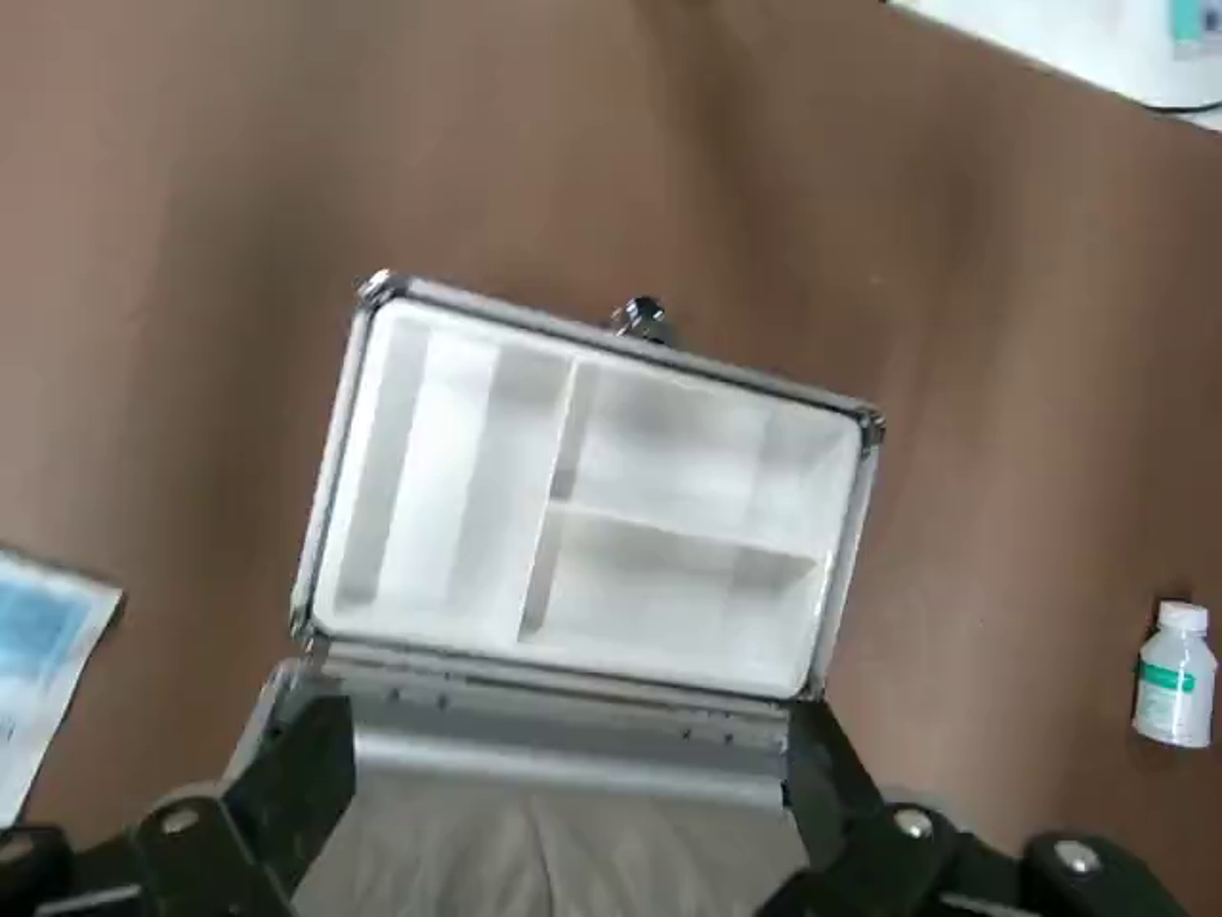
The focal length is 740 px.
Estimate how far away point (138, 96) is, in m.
0.377
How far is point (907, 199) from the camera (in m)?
0.488
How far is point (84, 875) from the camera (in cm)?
9.4
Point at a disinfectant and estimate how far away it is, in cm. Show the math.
Position in the image: (1177, 669)
Opposite edges: (1170, 743), (1184, 605)
Size in pixels = √((1184 − 1170)² + (743 − 605)²) = 139 px
Real size ≈ 10.3 cm
Distance from the camera = focal length × real size / size in pixels = 740 × 10.3 / 139 = 54.8 cm
